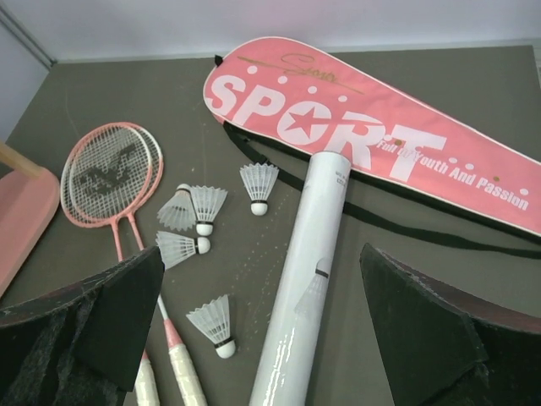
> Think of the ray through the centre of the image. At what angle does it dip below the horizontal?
61°
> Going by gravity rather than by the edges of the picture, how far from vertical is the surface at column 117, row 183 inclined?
88°
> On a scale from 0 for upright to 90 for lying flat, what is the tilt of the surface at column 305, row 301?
69°
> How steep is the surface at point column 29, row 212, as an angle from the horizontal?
1°
